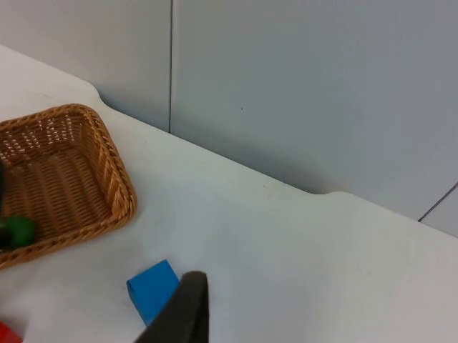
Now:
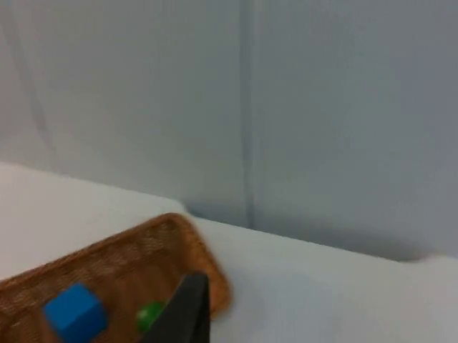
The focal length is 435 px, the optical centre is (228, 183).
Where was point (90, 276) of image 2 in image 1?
out of view
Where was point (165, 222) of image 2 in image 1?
[70, 114]
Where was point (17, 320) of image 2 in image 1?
out of view
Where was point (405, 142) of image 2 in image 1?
[342, 84]
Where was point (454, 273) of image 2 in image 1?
[353, 211]
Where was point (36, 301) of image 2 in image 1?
out of view
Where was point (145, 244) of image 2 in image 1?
[47, 134]
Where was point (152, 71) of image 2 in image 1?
out of view
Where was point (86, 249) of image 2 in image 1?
out of view
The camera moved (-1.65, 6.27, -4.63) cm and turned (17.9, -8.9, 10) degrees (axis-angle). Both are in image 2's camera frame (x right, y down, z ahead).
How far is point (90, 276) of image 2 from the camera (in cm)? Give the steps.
Same point in image 1: out of view, so can't triangulate
Estimated depth ≈ 60.4 cm
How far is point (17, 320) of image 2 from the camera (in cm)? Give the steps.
Same point in image 1: out of view, so can't triangulate
Estimated depth ≈ 57.5 cm
